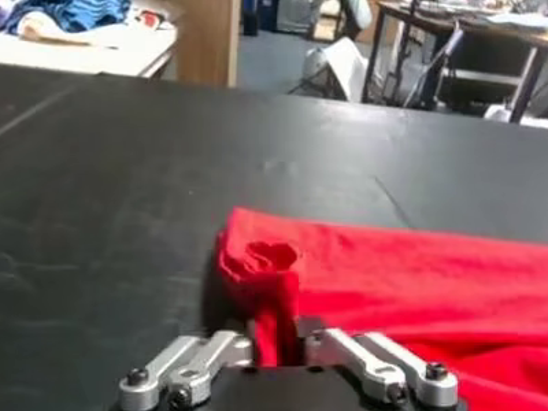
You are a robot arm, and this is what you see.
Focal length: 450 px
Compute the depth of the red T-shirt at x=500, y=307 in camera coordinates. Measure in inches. 9.4in
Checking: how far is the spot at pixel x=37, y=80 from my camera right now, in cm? 53.3cm
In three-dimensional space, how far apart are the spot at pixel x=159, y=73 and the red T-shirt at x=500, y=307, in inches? 40.0in
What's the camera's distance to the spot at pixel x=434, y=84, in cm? 216.9cm
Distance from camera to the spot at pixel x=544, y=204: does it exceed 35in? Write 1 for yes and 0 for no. 0
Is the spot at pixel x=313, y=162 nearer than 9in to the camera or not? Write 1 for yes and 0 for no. 0
